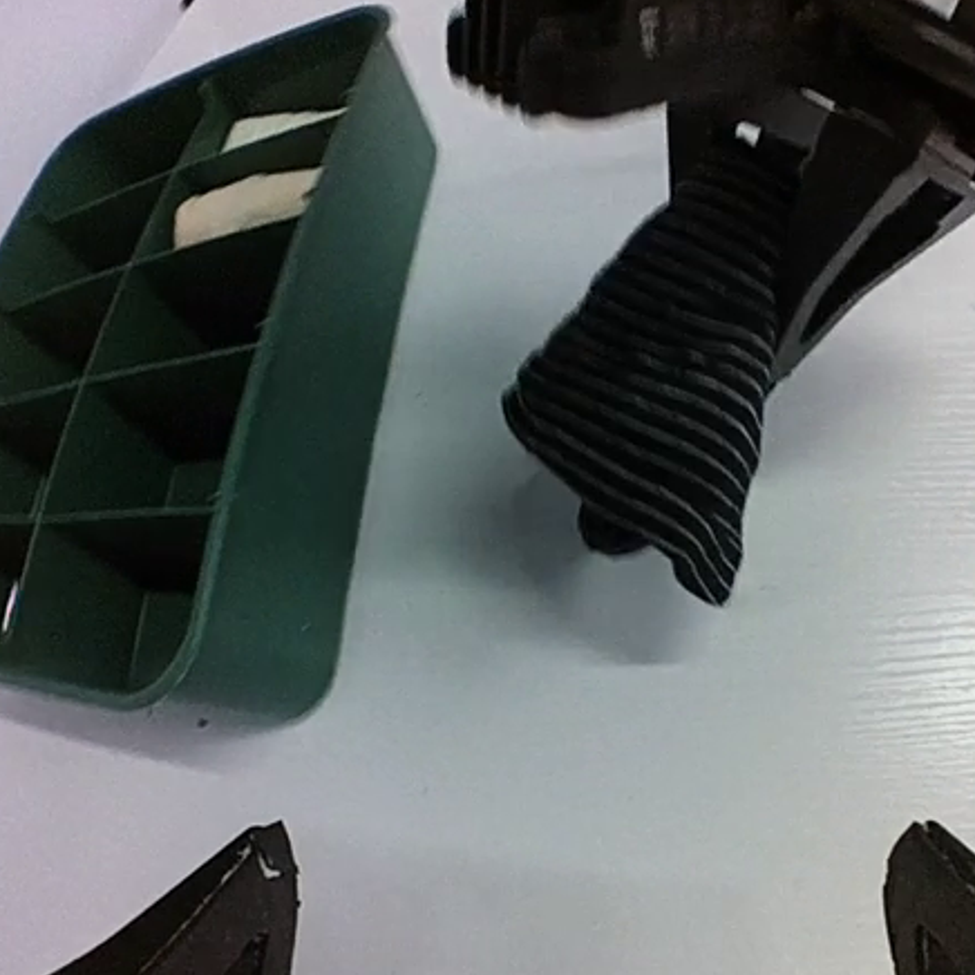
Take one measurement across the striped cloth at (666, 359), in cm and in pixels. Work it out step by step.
Actual size: about 5.5 cm
Endpoints: (548, 339), (773, 379)
Size in the image = sqrt((773 - 548)^2 + (379 - 339)^2) = 229 px
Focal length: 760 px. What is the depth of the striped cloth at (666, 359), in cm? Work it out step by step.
Depth = focal length * actual size / size in the image = 760 * 5.5 / 229 = 18.3 cm
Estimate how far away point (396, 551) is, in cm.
26.9
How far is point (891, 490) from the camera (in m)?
0.233
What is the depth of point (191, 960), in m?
0.064
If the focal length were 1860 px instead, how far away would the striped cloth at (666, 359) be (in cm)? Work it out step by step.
Depth = focal length * actual size / size in the image = 1860 * 5.5 / 229 = 44.7 cm
